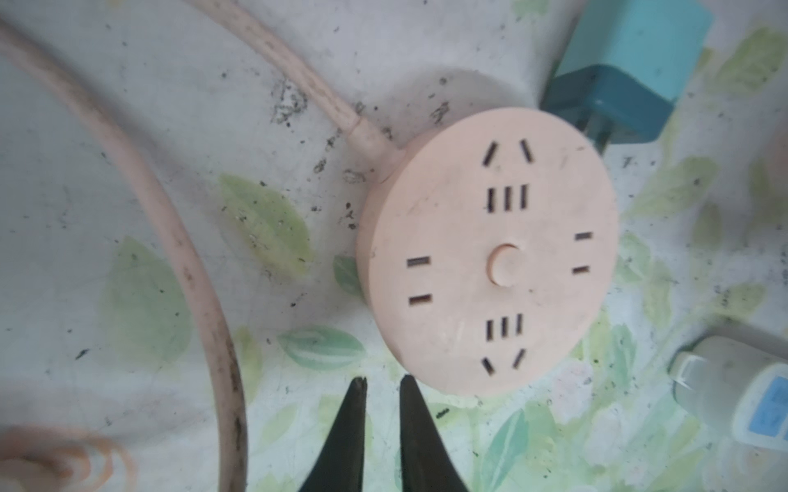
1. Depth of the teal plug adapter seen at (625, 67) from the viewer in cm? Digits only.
9.8
